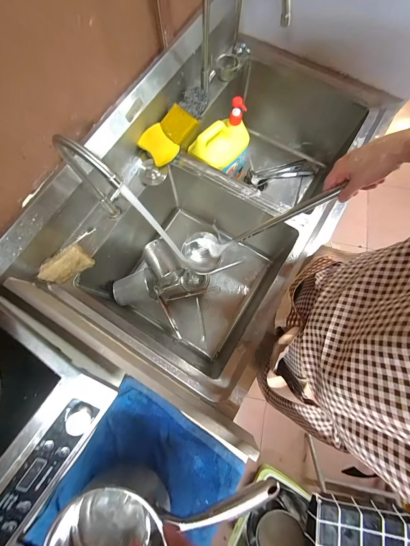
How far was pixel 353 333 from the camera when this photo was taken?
0.251m

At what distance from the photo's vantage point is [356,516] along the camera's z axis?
1.786 ft

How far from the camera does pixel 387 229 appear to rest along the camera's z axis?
1316mm

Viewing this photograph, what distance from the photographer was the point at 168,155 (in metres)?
0.650

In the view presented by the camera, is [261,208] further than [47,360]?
Yes

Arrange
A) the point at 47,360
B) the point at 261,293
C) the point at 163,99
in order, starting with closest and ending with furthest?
1. the point at 47,360
2. the point at 163,99
3. the point at 261,293

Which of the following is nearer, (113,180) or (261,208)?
(113,180)

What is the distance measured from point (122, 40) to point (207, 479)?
3.172ft

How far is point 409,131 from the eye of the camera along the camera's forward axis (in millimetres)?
353

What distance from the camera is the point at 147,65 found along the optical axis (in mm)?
597

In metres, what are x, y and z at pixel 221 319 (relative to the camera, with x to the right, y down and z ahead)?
(0.061, 0.173, 0.837)

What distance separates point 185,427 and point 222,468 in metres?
0.105

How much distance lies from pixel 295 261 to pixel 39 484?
2.255 ft

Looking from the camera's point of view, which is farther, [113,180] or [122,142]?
[122,142]

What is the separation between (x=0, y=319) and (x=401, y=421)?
60.8 centimetres

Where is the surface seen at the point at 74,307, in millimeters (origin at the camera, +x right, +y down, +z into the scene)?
(-326, 86, 570)

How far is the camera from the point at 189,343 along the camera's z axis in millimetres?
801

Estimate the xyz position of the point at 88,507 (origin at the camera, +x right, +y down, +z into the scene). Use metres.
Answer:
(-0.217, 0.439, 0.425)

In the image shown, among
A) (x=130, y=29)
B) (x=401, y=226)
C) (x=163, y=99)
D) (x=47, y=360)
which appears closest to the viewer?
(x=47, y=360)

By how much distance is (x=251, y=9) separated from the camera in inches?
28.49

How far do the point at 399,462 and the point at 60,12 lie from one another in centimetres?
80.8

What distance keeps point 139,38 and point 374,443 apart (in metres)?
0.851

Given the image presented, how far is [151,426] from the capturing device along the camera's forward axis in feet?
1.576
